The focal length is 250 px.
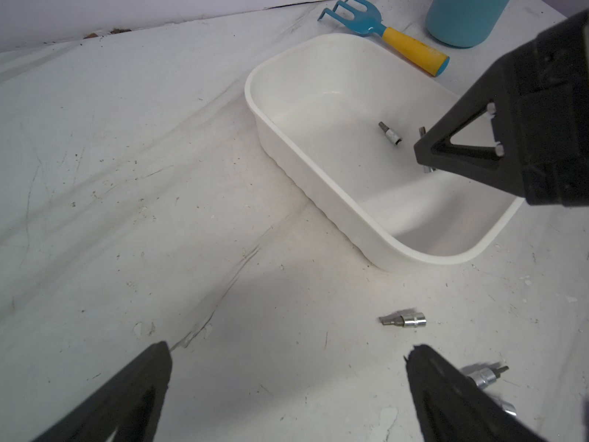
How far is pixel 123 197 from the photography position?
0.819 ft

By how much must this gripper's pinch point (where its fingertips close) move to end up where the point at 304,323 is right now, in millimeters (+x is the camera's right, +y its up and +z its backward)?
(9, -30, -110)

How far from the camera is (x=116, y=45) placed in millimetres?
358

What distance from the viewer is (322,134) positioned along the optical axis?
29.3cm

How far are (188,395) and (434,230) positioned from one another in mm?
250

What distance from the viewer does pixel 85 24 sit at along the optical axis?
14.11 inches

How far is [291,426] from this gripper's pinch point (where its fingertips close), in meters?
0.12

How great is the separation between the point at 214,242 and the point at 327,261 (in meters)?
0.11

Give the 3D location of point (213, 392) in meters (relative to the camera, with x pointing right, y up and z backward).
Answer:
(-0.059, -0.117, -0.182)

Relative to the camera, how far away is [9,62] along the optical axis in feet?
1.09

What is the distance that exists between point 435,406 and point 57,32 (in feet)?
1.88

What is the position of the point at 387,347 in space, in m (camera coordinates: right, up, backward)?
(0.074, -0.095, -0.200)

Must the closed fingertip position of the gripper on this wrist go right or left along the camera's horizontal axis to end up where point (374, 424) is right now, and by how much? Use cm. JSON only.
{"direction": "right", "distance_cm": 5.8}

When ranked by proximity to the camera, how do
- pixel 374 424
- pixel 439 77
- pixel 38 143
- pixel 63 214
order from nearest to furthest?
pixel 374 424
pixel 63 214
pixel 38 143
pixel 439 77

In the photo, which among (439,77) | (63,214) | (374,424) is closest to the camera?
(374,424)

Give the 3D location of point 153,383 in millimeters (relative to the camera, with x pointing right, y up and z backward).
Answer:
(-48, -52, -85)

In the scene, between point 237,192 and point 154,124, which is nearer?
point 237,192

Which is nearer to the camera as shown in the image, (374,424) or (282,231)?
(374,424)

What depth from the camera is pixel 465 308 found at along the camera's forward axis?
0.710ft

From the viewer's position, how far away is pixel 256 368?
0.19 metres

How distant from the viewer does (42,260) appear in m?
0.22

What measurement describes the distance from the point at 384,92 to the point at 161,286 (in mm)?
300

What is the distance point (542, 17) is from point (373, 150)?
0.47 metres

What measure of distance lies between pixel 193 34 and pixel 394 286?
435 millimetres

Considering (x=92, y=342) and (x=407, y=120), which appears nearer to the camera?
(x=92, y=342)

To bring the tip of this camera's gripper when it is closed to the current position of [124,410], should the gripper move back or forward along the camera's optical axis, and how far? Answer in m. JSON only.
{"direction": "back", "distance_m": 0.024}

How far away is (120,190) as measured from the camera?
25.3cm
